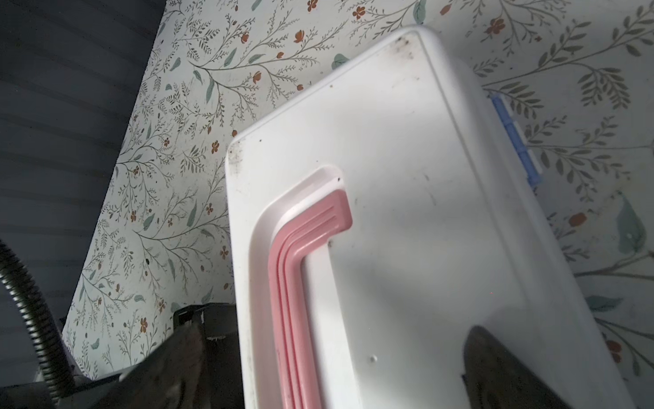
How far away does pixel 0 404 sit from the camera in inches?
7.06

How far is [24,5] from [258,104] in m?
0.445

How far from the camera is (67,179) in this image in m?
0.557

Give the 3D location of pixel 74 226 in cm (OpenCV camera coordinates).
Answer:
(-48.3, 3.7, 58.5)

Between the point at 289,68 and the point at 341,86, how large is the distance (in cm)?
23.5

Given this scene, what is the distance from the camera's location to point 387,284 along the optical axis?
0.384ft

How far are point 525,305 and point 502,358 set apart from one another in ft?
0.075

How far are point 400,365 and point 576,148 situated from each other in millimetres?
180

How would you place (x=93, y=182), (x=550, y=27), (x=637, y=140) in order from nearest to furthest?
(x=637, y=140), (x=550, y=27), (x=93, y=182)

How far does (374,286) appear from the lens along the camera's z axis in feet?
0.392

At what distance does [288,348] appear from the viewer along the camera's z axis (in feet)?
0.465

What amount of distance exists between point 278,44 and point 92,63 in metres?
0.418

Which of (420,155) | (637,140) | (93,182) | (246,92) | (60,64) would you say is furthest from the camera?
(93,182)

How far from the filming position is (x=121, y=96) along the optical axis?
58.9 centimetres

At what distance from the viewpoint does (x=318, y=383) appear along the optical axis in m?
0.138

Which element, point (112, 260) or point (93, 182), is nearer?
point (112, 260)

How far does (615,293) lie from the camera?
0.569 ft

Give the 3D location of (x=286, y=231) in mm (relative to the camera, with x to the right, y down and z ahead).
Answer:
(-20, 12, 153)

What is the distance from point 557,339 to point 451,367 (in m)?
0.032

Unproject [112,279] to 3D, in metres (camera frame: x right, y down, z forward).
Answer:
(-0.347, 0.111, 0.503)

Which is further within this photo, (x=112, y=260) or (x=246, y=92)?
(x=112, y=260)

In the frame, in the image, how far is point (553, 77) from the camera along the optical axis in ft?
0.653

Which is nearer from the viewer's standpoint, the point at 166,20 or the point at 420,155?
the point at 420,155
